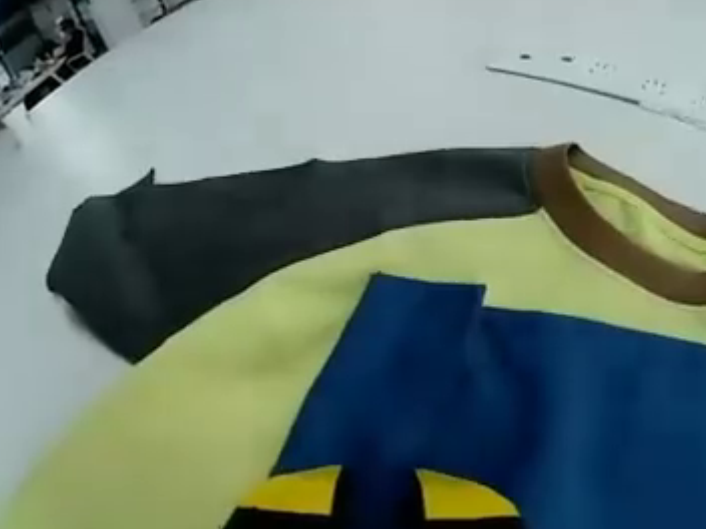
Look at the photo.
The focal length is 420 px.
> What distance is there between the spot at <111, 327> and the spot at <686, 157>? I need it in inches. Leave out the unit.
13.0
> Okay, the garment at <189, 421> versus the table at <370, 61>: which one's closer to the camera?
garment
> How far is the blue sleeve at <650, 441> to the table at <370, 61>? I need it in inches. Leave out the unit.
13.8
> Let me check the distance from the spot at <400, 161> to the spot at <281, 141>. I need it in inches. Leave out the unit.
4.0
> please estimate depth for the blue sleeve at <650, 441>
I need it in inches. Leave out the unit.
3.8
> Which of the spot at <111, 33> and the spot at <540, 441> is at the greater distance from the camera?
spot at <111, 33>
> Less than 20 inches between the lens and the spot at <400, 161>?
yes
